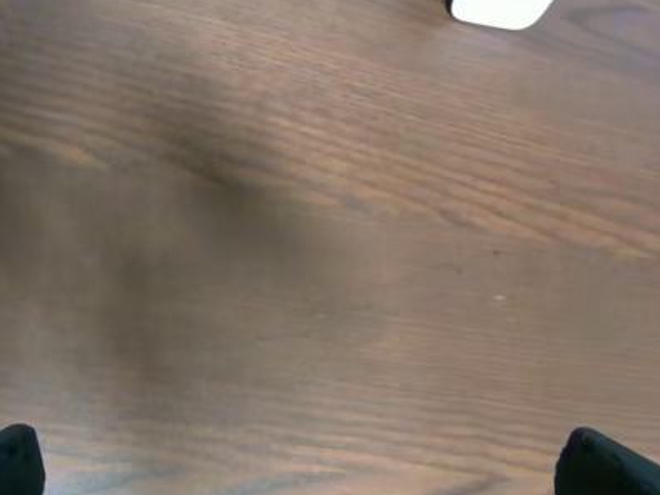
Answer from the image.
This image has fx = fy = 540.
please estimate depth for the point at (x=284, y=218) 0.380 metres
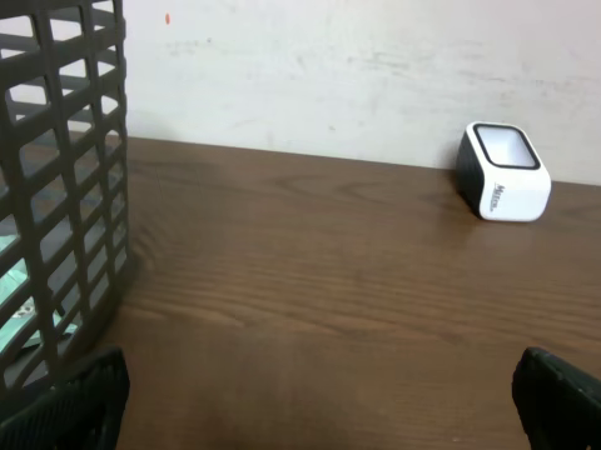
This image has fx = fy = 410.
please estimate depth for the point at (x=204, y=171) 0.540 metres
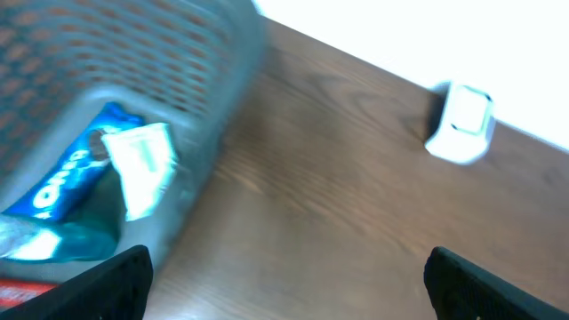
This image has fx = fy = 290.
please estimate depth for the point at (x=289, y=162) 0.502 metres
